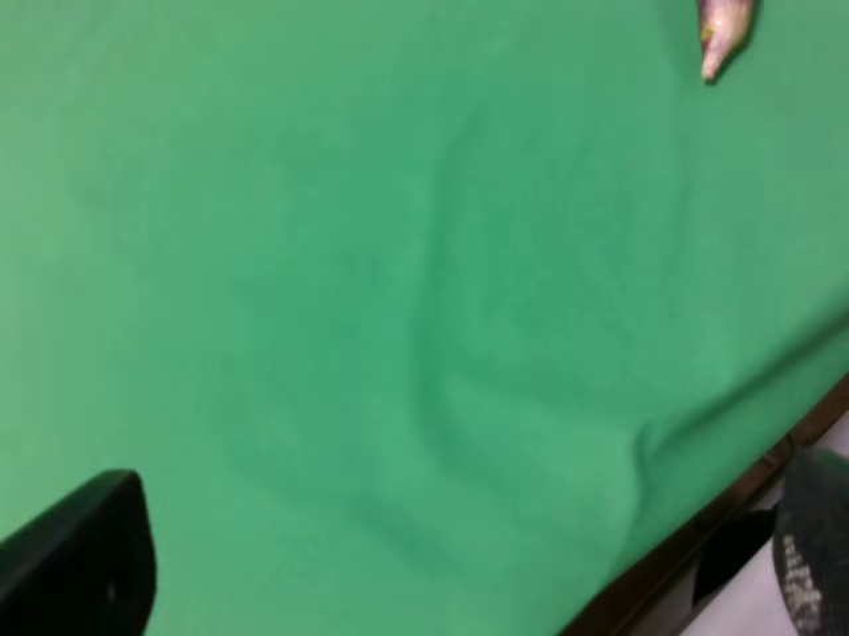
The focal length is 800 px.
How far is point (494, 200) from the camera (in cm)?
42.3
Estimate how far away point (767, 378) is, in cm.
37.7
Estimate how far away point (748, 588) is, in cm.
33.5
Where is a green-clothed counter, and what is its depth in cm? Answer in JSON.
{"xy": [333, 265], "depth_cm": 40.8}
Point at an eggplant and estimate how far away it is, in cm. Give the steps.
Location: (723, 32)
Edges: (701, 41), (744, 41)
Span in pixels = 744 - 701 = 43 px
Real span ≈ 2.4 cm
Distance = focal length * real span / span in pixels = 800 * 2.4 / 43 = 44.7 cm
